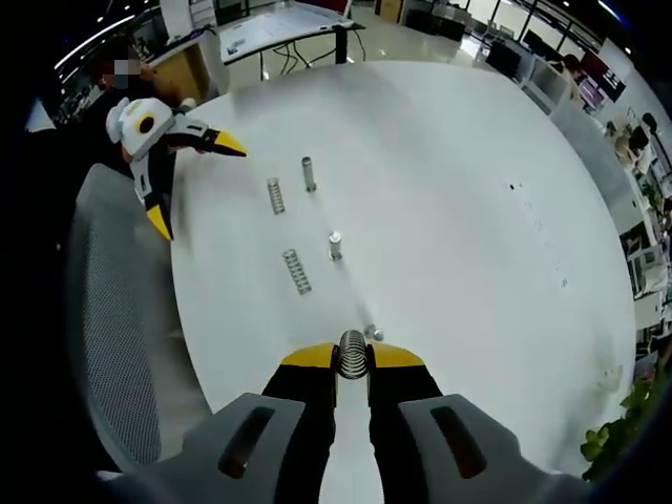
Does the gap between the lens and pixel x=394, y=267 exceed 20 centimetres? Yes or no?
yes
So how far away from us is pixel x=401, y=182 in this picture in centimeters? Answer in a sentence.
In camera coordinates, pixel x=401, y=182 has a depth of 30.4 centimetres.
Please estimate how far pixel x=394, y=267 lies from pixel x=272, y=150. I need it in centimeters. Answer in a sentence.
The real-world distance between pixel x=394, y=267 and pixel x=272, y=150 is approximately 25.8 centimetres.
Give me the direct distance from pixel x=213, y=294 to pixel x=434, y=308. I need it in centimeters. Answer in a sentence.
The segment joining pixel x=213, y=294 and pixel x=434, y=308 has a length of 27.3 centimetres.
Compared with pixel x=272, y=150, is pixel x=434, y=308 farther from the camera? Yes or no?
no
